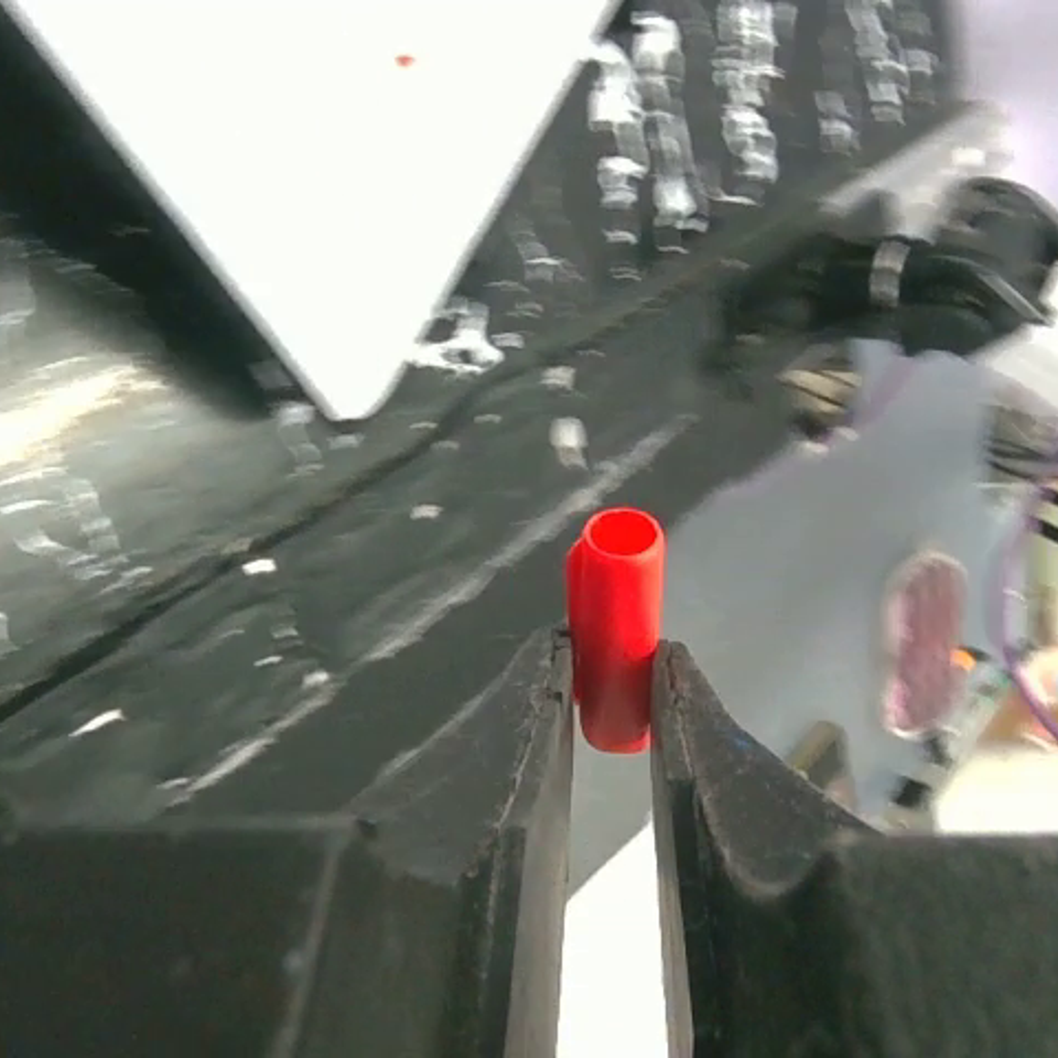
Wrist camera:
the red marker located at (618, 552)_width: 0.012 meters.
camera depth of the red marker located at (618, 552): 0.125 meters.
